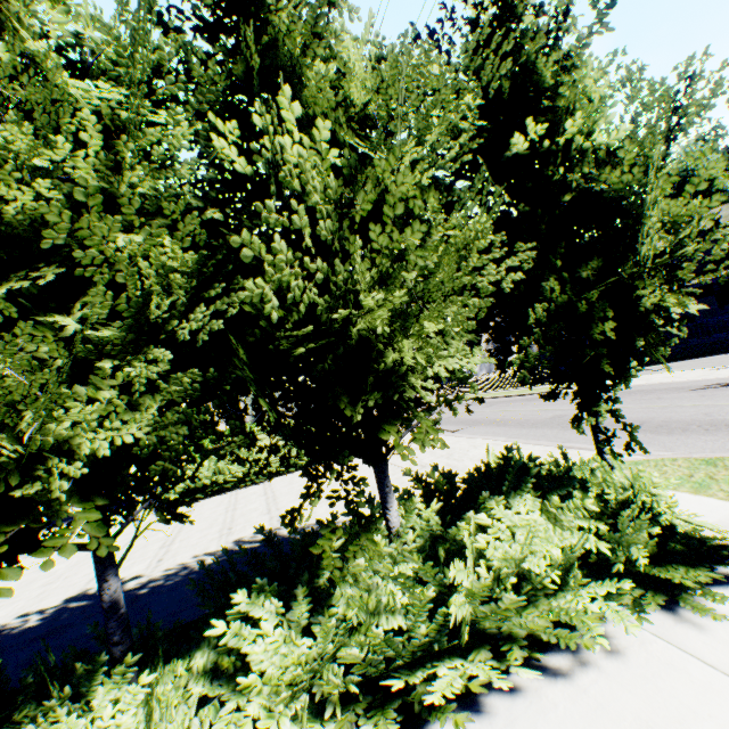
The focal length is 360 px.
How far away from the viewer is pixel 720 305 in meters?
25.5

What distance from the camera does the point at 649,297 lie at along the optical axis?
3912mm

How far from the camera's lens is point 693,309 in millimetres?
4164

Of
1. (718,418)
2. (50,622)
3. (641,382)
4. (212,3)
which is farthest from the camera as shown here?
(641,382)

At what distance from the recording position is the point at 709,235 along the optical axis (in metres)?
3.77

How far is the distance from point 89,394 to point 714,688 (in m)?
4.72

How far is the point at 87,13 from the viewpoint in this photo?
306 centimetres

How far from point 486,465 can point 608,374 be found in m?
2.27

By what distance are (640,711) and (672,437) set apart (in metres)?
7.66

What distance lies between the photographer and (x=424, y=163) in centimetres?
270

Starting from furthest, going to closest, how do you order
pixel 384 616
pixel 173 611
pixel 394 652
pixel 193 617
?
pixel 173 611, pixel 193 617, pixel 384 616, pixel 394 652

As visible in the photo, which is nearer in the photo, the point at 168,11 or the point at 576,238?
the point at 168,11

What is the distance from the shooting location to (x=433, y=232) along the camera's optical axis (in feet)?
10.8

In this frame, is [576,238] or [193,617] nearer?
[576,238]

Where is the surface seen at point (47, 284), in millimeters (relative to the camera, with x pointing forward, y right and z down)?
(2637, -2295, -581)

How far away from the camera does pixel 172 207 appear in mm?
2289

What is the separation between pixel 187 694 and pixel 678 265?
18.8 ft

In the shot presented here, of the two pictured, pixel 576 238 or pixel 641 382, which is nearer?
pixel 576 238

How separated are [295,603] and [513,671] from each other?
5.87ft

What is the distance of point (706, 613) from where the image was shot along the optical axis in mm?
3152

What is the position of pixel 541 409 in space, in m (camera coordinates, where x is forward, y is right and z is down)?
(16.36, 7.95, 2.02)

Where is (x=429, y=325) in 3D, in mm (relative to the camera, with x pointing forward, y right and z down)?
(2469, 444, -266)

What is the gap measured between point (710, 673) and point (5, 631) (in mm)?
9924
